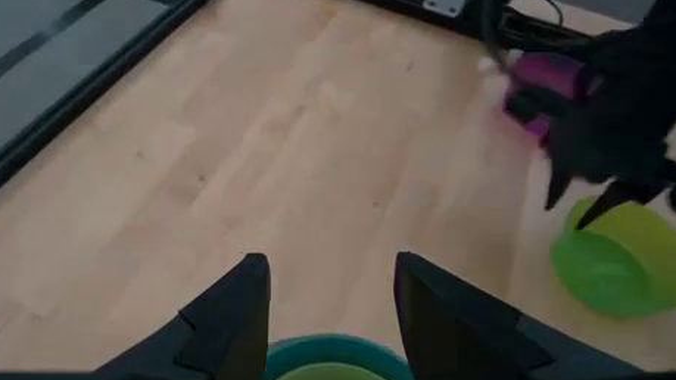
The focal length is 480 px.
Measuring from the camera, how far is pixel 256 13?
2.190ft

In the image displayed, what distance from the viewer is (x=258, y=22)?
656mm

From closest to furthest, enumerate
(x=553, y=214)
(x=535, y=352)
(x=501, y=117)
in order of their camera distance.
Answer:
(x=535, y=352), (x=553, y=214), (x=501, y=117)

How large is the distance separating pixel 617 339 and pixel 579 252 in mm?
88

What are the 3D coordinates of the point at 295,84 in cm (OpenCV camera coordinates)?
(-5.4, -13.0, 58.9)

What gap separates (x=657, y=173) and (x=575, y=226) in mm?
128

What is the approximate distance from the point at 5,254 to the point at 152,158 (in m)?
0.162

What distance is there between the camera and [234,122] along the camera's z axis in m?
0.532

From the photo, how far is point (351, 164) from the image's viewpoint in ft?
1.713

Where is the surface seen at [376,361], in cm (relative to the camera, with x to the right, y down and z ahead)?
(2.5, 11.4, 31.9)

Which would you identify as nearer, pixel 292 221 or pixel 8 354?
pixel 8 354

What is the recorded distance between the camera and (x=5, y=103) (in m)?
1.430

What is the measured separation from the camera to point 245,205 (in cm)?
46.6

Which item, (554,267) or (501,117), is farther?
(501,117)

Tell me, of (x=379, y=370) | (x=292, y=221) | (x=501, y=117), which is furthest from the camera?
(x=501, y=117)

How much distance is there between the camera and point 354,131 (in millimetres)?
554

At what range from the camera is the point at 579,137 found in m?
0.400

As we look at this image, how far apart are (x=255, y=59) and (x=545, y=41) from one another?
0.410 m

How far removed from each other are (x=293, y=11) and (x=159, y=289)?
1.500 feet

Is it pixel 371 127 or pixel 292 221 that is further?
pixel 371 127

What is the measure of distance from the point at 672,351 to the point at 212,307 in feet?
1.656

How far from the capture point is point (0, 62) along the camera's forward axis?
1.536m

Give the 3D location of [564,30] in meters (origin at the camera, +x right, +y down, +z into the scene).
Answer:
(0.329, -0.234, 0.727)
